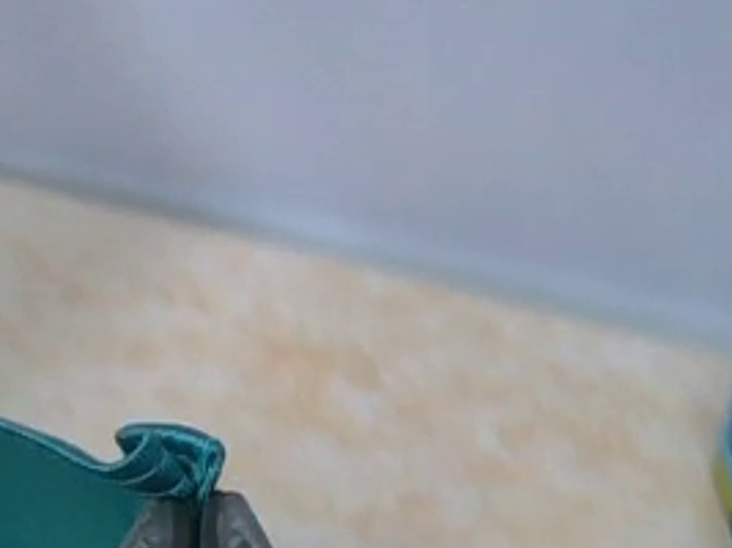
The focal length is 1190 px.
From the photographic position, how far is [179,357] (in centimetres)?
71.9

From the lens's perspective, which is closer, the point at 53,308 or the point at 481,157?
the point at 481,157

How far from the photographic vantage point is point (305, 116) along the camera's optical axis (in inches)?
29.27

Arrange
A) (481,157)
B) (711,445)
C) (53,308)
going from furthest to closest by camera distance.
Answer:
(53,308)
(481,157)
(711,445)

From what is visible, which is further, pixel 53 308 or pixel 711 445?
pixel 53 308

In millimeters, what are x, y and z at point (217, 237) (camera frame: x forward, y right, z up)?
(801, -102, 24)

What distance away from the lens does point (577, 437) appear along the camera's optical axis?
648 mm

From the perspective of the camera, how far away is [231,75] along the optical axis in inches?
29.40

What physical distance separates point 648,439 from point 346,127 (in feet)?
0.838

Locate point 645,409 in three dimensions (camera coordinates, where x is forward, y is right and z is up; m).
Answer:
(0.659, 0.149, -0.074)

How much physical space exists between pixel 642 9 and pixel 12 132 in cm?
48.4

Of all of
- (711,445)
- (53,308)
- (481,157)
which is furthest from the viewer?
(53,308)

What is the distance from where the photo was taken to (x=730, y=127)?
0.624 meters

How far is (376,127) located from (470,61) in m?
0.082

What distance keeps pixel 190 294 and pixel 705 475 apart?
0.330 m

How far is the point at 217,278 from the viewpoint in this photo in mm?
770

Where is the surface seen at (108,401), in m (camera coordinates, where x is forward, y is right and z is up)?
(0.698, -0.155, -0.077)

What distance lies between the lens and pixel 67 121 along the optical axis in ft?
2.770

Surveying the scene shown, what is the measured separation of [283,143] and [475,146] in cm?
13.2

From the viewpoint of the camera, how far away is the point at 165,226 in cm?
81.4

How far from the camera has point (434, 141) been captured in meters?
0.710

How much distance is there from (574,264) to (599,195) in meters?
0.056
